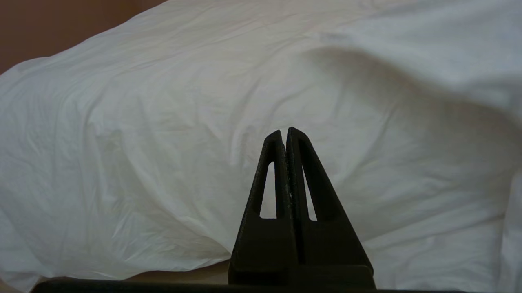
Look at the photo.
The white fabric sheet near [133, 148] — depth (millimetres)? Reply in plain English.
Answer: Somewhere near 482 mm.
